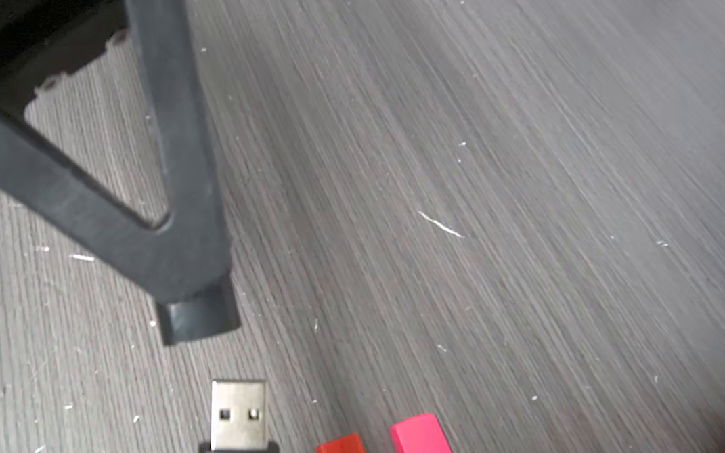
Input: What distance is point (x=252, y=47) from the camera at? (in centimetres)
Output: 27.0 cm
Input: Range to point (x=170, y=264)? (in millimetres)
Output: 79 mm
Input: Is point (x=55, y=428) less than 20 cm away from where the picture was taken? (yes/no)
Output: Yes
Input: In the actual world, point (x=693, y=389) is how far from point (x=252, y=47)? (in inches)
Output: 10.7 in
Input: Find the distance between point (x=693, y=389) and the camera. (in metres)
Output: 0.250 m
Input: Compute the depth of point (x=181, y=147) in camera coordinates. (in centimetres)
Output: 7.6 cm
